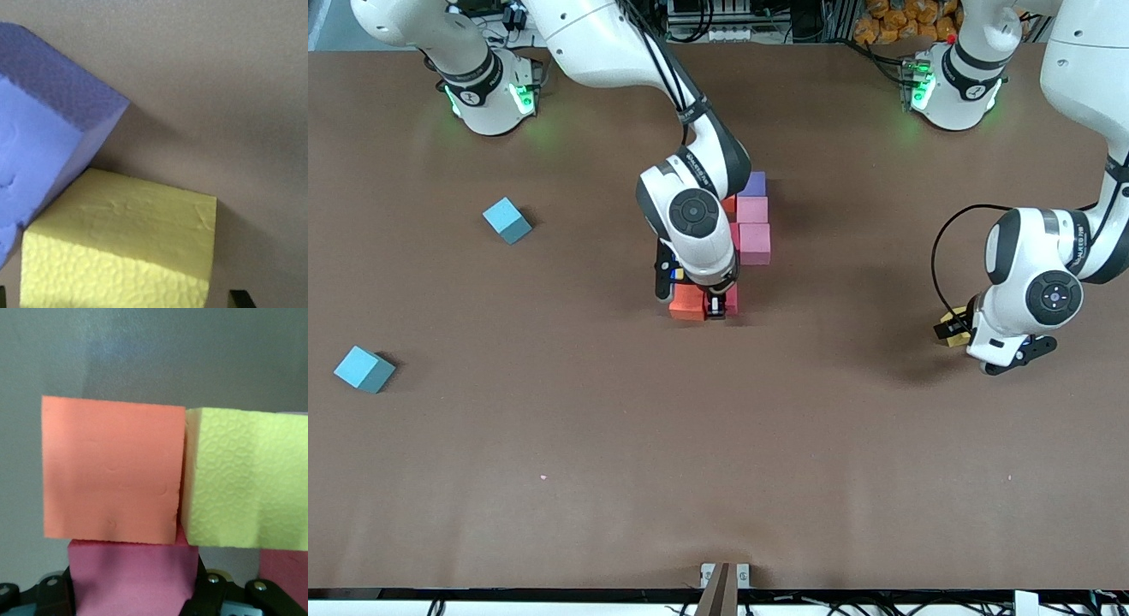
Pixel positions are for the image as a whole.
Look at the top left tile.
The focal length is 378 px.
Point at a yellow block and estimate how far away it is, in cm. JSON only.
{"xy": [116, 293], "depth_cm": 11.7}
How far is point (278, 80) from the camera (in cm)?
14.5
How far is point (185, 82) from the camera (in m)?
0.152
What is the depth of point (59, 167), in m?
0.110
